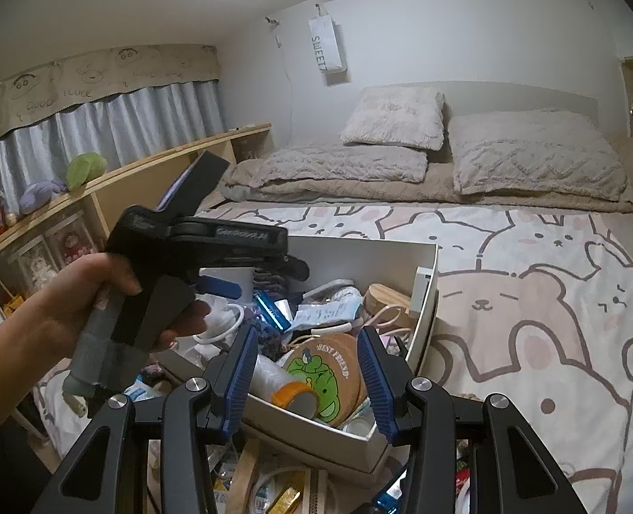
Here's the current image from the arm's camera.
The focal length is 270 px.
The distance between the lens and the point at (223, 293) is 0.290 m.
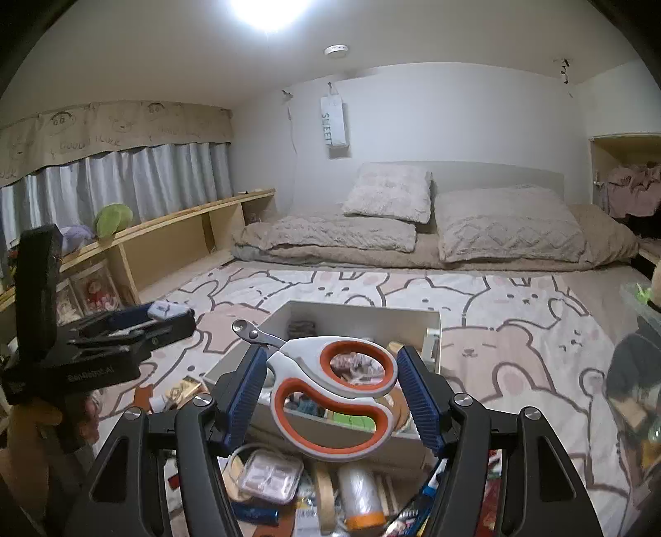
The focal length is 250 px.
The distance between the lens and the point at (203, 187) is 1.278 m.
